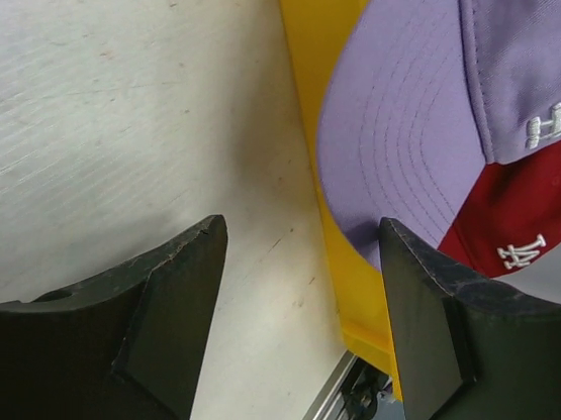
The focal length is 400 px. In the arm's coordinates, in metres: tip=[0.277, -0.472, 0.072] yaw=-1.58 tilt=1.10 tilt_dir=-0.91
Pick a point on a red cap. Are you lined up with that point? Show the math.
Red cap: at (524, 205)
Going straight down, the gripper lands at: (216, 202)
Offset right in the picture ≈ 0.185 m
Offset up in the picture ≈ -0.037 m
Picture right, in the arm's axes = (cos(yaw), sin(yaw)) = (cos(-1.58), sin(-1.58)) = (-0.009, -1.000)
Picture up, in the arm's axes = (-sin(yaw), cos(yaw)) = (1.000, -0.009)
Move = offset right * picture right + offset up * picture up = 0.185 * (-0.009, -1.000) + (-0.037) * (1.000, -0.009) = (-0.039, -0.185) m
Target = tip + move = (0.277, -0.472) + (-0.039, -0.185) = (0.238, -0.657) m
Length of the move = sqrt((-0.039)^2 + (-0.185)^2) = 0.189 m
Lined up (within 0.02 m)? 0.189 >= 0.02, so no
